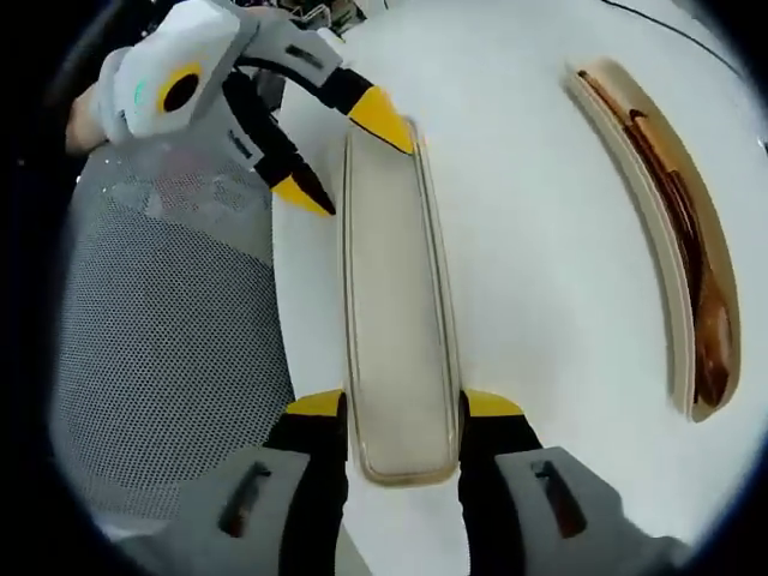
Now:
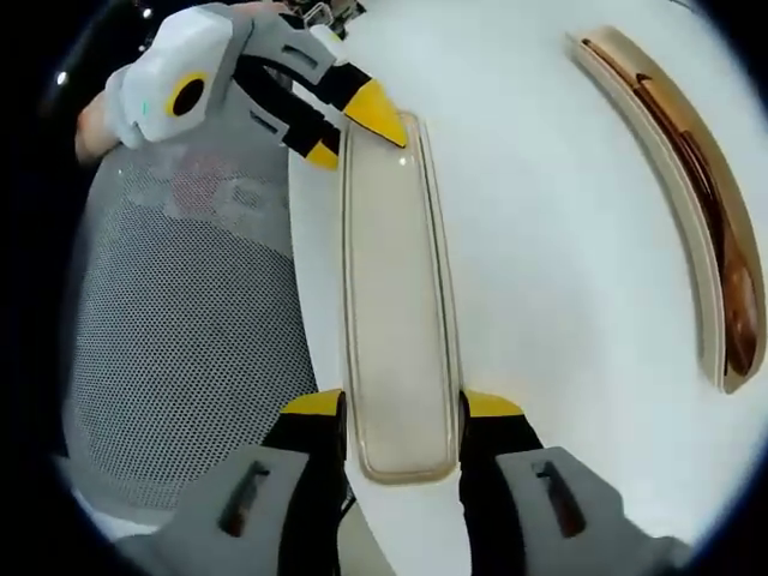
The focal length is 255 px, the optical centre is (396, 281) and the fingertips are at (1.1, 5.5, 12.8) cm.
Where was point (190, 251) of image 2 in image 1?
[172, 254]
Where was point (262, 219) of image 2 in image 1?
[243, 219]
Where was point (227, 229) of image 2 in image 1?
[209, 234]
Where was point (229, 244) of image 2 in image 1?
[211, 249]
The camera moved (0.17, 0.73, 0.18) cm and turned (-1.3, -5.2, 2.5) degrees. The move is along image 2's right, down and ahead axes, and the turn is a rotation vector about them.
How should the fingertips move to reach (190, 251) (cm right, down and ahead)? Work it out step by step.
Same point in image 1: (172, 254)
Lens distortion: too large to triangulate
Depth ≈ 18.3 cm
Right of the camera ≈ -19.7 cm
Down from the camera ≈ -2.9 cm
Offset = (right, down, depth) − fingertips = (-19.7, -2.9, 18.3) − (1.1, 5.5, 12.8) = (-20.8, -8.4, 5.5) cm
If I closed now, would that point be between the fingertips? no
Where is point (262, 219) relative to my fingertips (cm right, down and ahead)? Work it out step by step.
Same point in image 1: (243, 219)
Lens distortion: too large to triangulate
Depth ≈ 23.8 cm
Right of the camera ≈ -14.2 cm
Down from the camera ≈ -6.6 cm
Offset = (right, down, depth) − fingertips = (-14.2, -6.6, 23.8) − (1.1, 5.5, 12.8) = (-15.3, -12.1, 11.0) cm
If I closed now, would that point be between the fingertips? no
